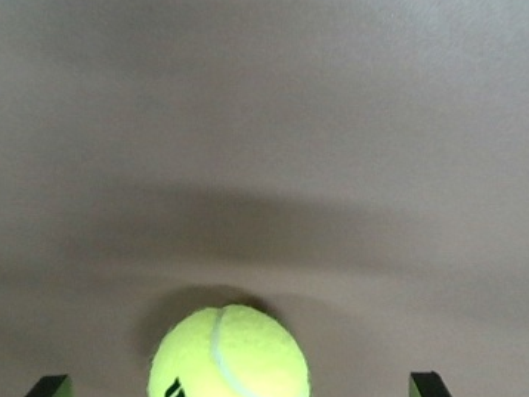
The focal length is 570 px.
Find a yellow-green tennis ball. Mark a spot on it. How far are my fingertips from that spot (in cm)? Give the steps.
Where the fingertips would meet: at (241, 385), depth: about 16.4 cm
Yellow-green tennis ball: at (228, 381), depth: about 21.6 cm
Ahead = object depth - fingertip depth = 21.6 - 16.4 = 5.2 cm
Right of the fingertips: about -0.9 cm
Down from the fingertips: about 1.7 cm
Distance = sqrt(ahead^2 + right^2 + down^2) = sqrt(5.2^2 + (-0.9)^2 + 1.7^2) = 5.5 cm
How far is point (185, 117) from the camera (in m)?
0.232
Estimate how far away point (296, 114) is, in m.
0.229
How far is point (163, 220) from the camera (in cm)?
24.7
